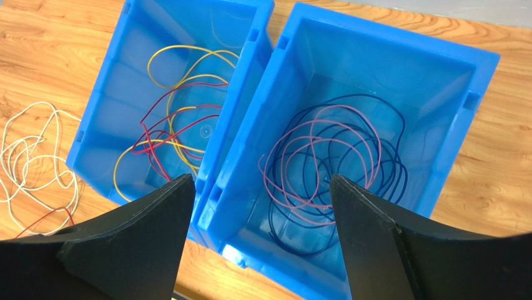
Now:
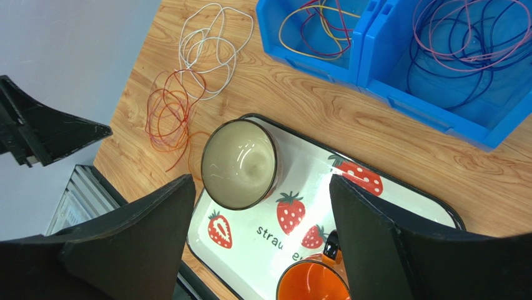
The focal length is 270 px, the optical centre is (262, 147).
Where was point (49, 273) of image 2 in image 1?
on the gripper
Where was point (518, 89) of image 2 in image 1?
hidden
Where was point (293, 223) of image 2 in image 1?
out of view
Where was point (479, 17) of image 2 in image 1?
[326, 153]
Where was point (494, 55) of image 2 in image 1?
hidden
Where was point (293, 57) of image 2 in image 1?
hidden
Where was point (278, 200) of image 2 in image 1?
out of view
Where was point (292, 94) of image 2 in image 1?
hidden
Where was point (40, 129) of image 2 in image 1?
out of view
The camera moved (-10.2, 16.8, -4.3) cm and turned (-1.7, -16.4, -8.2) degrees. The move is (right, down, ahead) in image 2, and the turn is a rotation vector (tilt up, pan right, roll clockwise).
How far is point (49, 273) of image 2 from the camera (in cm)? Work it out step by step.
Same point in image 1: it moves with the camera, so can't triangulate
Estimated depth: about 5.3 cm
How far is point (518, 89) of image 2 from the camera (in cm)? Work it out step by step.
Same point in image 1: hidden, so can't triangulate
Estimated depth: about 28.6 cm
